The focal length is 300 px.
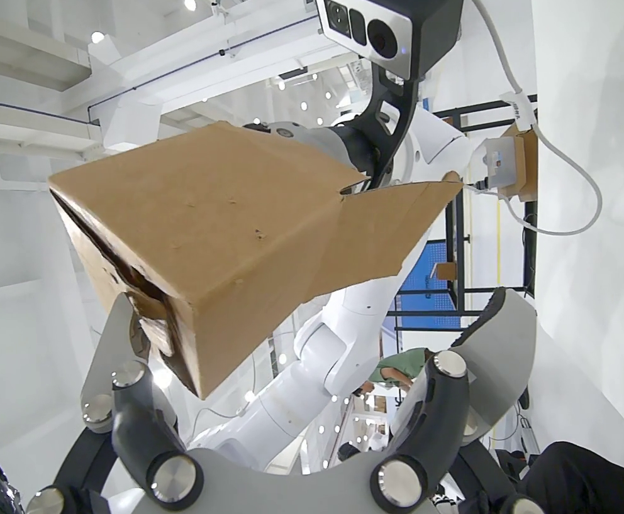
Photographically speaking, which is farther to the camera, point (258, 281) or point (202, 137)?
point (202, 137)

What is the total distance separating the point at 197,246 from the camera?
0.314 feet

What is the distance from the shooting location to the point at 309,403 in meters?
0.411

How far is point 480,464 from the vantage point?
0.246 ft

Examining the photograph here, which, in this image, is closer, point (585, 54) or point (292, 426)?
point (585, 54)

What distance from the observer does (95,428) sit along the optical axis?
70mm

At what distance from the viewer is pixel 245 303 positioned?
0.108 metres

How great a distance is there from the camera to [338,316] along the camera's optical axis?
1.283ft

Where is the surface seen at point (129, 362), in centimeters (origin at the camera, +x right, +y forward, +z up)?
(-5.5, 8.5, -3.2)

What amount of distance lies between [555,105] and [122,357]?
47.7 centimetres

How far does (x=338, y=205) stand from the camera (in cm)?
12.6

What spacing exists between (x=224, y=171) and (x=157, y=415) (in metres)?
0.089

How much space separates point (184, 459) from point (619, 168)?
358 mm

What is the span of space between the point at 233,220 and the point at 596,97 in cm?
35.4

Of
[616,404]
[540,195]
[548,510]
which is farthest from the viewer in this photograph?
[548,510]

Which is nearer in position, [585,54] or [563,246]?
[585,54]

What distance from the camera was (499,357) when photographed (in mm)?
88

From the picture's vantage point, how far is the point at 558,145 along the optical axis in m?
0.353

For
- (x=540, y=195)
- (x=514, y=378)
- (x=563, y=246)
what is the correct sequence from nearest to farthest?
(x=514, y=378), (x=563, y=246), (x=540, y=195)

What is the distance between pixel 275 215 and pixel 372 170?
0.136 meters

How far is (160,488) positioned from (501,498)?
7.6cm

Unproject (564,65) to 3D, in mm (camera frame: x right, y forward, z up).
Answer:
(268, 319, 205)

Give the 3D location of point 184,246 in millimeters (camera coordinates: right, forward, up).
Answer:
(-41, 95, 3)
